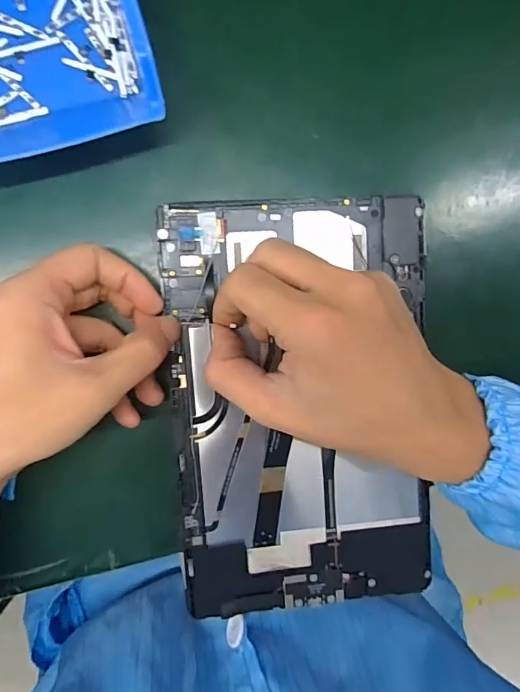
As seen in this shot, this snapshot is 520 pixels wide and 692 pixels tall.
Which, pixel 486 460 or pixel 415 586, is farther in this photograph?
pixel 415 586

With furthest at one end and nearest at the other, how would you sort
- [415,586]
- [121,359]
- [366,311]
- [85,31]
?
[415,586] > [85,31] > [121,359] > [366,311]

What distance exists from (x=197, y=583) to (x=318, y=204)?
23.1 centimetres

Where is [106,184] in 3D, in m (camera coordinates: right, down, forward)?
(-0.091, -0.096, 0.270)

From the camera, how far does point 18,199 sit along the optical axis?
26.4 cm

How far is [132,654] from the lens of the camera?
29.4 centimetres

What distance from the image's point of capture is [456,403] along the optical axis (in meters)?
0.218

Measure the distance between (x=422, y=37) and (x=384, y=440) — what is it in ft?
2.130

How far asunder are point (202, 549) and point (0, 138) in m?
0.260

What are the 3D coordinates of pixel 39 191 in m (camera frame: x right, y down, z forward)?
(-0.128, -0.090, 0.265)

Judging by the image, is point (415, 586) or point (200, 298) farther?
point (415, 586)

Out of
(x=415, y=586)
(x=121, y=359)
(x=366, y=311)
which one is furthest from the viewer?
(x=415, y=586)

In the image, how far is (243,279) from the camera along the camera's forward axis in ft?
0.666

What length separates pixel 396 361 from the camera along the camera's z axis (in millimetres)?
196

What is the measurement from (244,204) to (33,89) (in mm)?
134

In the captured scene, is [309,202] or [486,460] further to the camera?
[309,202]

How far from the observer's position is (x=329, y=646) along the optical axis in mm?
275

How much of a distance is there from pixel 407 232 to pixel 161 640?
0.980 feet

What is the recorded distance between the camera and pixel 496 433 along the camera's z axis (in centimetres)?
21.9

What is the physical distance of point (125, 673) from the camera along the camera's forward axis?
0.286 m

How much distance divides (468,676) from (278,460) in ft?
0.511

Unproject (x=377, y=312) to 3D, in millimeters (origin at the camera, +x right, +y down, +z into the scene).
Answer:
(50, -14, 194)

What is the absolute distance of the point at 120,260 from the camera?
0.787ft
